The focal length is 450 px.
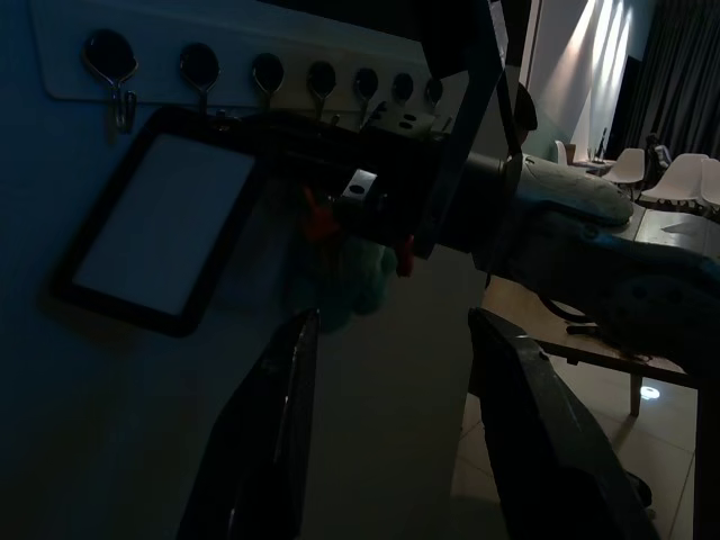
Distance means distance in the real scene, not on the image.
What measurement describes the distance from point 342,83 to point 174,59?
0.124 m

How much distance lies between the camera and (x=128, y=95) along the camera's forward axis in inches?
7.59

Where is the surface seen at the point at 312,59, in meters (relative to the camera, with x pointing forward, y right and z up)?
(0.275, -0.029, 0.130)

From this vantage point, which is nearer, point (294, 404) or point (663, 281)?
point (294, 404)

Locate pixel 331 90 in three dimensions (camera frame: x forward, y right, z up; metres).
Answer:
(0.295, -0.018, 0.118)

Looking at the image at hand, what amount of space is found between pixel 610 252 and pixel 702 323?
0.142 ft

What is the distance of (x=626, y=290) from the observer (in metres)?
0.187

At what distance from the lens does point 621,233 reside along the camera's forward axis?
0.620 ft

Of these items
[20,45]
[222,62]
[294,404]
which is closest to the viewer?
[294,404]

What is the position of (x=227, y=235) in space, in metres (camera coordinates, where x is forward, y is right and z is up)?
(0.185, -0.054, 0.014)

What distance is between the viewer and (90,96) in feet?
0.596

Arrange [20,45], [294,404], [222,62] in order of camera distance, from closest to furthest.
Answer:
[294,404] < [20,45] < [222,62]

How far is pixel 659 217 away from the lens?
0.691ft

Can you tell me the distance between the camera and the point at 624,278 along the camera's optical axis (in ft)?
0.613

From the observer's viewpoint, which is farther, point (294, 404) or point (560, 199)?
point (560, 199)

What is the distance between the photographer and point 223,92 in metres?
0.228

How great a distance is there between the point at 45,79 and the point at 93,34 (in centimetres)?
2.7

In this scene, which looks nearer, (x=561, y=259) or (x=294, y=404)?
(x=294, y=404)

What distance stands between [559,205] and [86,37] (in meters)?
0.205

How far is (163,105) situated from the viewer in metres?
0.205

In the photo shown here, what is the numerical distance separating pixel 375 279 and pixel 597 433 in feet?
0.754

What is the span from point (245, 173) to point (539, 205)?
0.421 feet

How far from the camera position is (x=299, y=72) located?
26.9 cm
